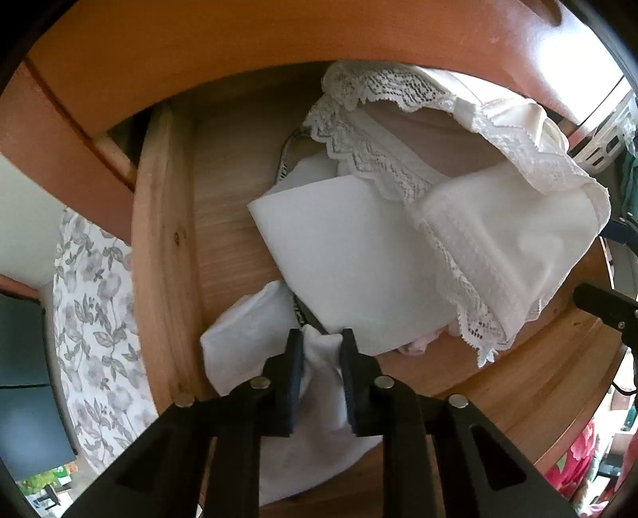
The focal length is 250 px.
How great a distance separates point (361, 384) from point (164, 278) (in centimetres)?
9.6

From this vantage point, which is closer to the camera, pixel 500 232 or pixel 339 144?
pixel 500 232

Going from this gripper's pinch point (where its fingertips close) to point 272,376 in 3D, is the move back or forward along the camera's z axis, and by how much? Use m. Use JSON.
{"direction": "back", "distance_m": 0.046}

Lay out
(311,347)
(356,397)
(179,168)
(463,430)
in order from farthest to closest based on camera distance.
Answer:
(179,168) > (311,347) > (356,397) > (463,430)

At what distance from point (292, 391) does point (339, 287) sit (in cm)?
5.2

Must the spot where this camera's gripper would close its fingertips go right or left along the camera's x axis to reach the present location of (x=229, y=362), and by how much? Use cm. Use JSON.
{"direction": "left", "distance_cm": 4.0}

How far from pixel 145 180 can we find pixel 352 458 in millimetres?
164

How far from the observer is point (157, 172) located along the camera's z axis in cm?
10.1

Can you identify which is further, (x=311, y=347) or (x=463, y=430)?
(x=311, y=347)

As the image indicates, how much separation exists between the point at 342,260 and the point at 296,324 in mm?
40

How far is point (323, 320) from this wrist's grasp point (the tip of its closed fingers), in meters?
0.02

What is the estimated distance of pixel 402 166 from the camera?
0.323 feet

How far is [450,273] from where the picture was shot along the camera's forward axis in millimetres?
88

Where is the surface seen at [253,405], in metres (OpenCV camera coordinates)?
(-0.020, 0.042, 0.067)

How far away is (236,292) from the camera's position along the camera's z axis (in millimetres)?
136

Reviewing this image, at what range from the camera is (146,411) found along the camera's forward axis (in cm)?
26.5

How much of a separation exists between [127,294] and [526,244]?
1.483ft

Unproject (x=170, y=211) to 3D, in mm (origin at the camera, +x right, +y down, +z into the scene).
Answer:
(-80, -33, 113)

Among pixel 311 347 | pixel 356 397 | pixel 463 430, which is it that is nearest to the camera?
pixel 463 430

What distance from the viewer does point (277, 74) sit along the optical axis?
151 mm

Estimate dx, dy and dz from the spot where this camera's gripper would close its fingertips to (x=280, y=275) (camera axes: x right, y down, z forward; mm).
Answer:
(-21, -33, 8)

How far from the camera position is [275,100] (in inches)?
6.39

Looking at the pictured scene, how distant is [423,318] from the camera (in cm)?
11.1

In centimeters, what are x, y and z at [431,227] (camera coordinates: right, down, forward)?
(4.4, -1.8, 8.8)

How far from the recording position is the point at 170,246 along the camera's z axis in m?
0.11

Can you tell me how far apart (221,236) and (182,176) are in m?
0.05

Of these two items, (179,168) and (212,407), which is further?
(179,168)
